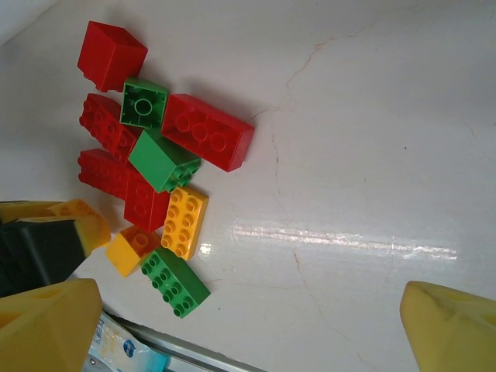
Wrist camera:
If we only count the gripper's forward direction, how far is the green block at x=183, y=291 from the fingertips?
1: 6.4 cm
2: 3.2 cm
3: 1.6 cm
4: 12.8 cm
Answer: 4
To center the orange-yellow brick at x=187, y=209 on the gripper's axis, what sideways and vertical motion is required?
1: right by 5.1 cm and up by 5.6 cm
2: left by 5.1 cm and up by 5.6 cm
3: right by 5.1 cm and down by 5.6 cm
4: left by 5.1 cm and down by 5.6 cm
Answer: 4
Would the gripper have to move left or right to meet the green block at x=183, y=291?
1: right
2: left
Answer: 2
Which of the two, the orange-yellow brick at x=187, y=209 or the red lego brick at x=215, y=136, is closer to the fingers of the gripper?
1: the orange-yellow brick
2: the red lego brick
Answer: 2
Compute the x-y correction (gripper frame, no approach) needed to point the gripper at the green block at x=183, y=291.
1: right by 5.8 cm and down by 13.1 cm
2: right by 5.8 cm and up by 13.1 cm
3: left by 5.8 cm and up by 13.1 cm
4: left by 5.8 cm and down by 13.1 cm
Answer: 4
